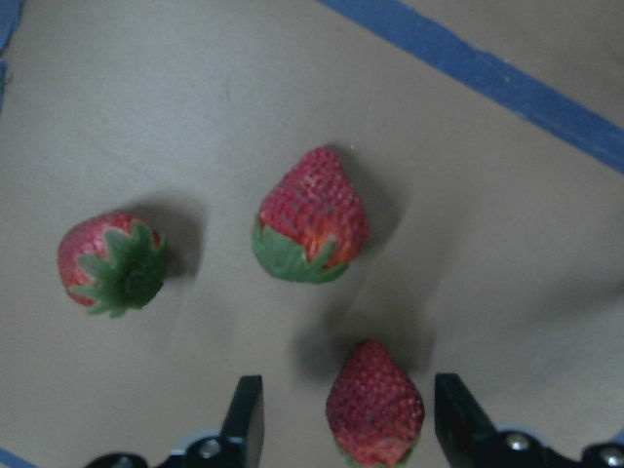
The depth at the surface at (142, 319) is 16.8 cm.
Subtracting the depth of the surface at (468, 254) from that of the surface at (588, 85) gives -2.1 cm.
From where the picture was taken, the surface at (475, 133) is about 12.7 cm away.
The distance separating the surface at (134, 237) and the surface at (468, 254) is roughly 10.1 cm.
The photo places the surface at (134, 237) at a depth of 13.3 cm.
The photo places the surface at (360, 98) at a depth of 12.9 cm.
